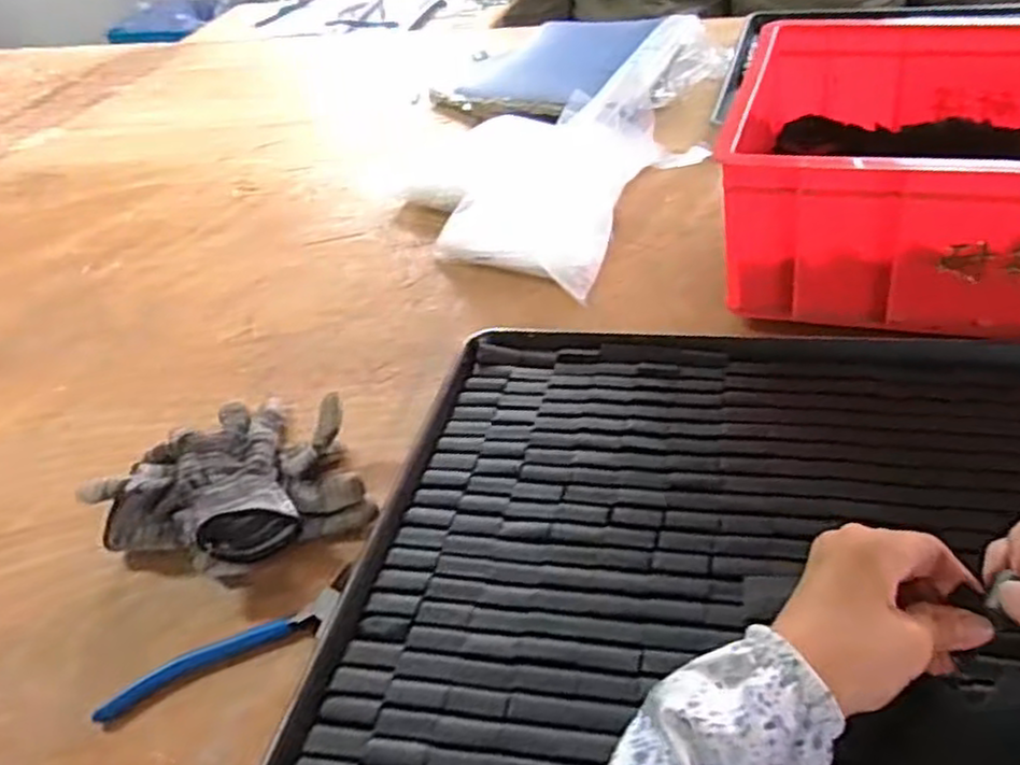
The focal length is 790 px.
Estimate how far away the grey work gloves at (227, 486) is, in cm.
53.4
